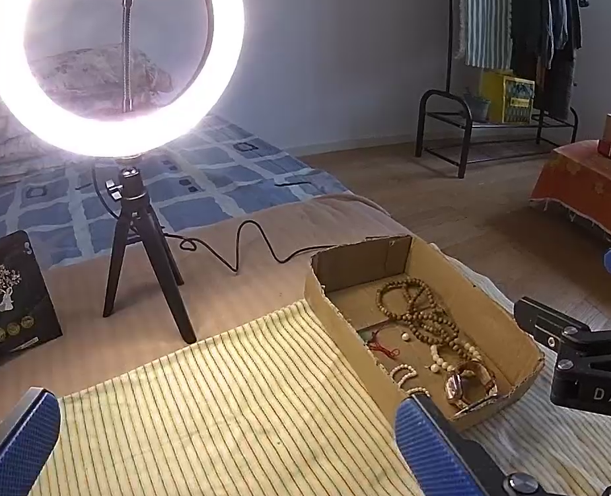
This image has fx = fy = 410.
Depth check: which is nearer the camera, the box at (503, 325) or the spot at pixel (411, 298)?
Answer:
The box at (503, 325), by the look of it.
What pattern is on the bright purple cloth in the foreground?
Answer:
The cloth in the foreground is not purple but pale yellow, and it has a striped pattern.
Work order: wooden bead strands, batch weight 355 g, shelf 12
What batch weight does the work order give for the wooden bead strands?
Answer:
355 g
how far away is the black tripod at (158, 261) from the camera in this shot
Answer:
I'd estimate 42.8 centimetres.
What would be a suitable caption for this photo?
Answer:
A glowing ring light stands near an open box of beaded jewelry in a room with a bed and a clothes rack.
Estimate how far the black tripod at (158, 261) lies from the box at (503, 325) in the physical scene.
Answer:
Approximately 39.7 centimetres.
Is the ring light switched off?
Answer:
No, it is lit.
